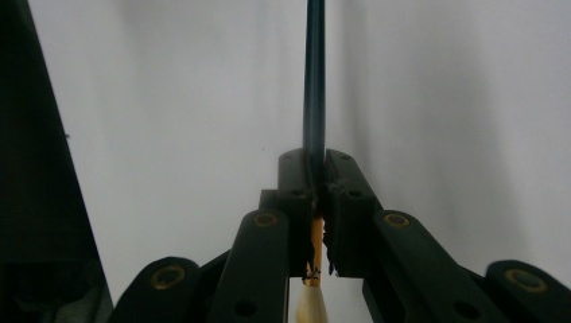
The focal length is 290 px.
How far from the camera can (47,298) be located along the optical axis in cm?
19.3

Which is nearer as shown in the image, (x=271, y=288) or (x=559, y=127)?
(x=271, y=288)

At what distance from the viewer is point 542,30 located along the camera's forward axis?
0.151 m

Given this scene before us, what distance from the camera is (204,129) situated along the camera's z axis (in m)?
0.173

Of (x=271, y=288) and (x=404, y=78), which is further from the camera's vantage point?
(x=404, y=78)

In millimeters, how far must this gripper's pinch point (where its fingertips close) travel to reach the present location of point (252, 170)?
64

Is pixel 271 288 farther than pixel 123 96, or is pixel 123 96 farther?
pixel 123 96

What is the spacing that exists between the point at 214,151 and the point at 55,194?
4.26 inches

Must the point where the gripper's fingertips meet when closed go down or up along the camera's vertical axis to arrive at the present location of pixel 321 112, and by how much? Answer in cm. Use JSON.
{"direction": "up", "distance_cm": 2.1}

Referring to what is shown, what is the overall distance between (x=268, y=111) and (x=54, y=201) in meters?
0.148

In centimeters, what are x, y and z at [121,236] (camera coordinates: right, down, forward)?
(-10.1, 4.7, 18.0)

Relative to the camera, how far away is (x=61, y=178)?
0.184 m

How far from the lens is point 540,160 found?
0.152m

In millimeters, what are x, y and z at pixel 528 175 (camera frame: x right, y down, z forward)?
(128, 8, 153)

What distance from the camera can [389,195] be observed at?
161 mm

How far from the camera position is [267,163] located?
0.169 meters

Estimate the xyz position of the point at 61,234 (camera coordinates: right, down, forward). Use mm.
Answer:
(-142, 47, 184)

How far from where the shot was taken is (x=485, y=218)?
15.5 centimetres

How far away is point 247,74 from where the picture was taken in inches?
6.65

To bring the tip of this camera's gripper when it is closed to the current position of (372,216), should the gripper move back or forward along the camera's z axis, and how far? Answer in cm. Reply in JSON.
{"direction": "back", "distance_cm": 3.7}

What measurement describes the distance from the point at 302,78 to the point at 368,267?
0.384ft

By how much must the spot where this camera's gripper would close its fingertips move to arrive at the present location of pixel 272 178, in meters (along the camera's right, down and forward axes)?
(-0.016, 0.003, 0.056)

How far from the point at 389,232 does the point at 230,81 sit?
0.435 ft

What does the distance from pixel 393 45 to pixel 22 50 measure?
0.229 meters
